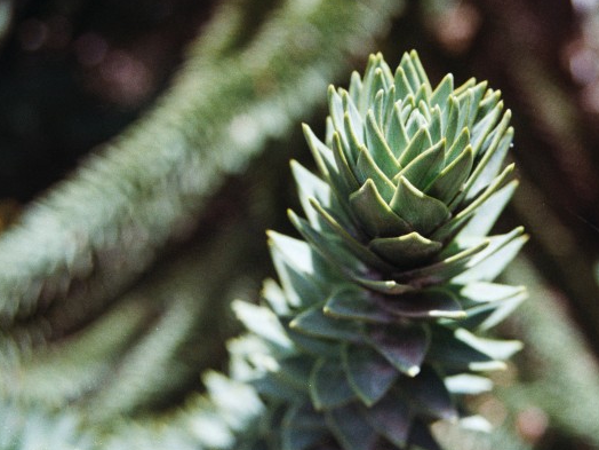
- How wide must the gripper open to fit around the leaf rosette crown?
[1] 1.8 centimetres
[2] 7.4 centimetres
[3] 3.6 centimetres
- [2] 7.4 centimetres
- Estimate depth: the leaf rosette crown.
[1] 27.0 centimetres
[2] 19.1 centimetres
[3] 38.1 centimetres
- [1] 27.0 centimetres
